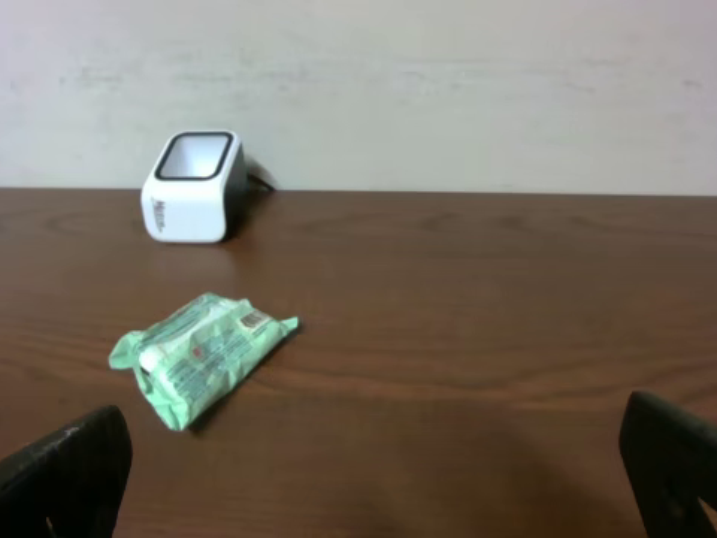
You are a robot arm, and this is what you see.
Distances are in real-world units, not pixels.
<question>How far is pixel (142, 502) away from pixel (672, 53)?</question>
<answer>619 millimetres.</answer>
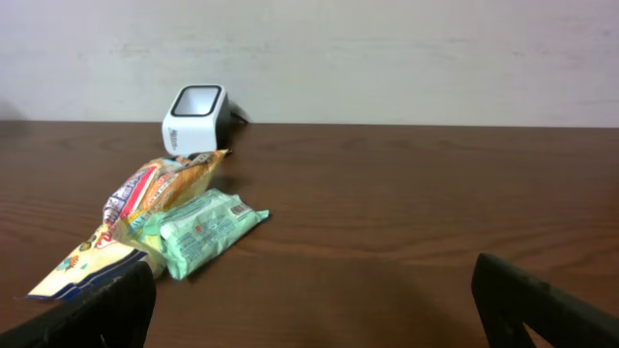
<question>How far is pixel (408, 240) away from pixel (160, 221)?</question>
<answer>254 millimetres.</answer>
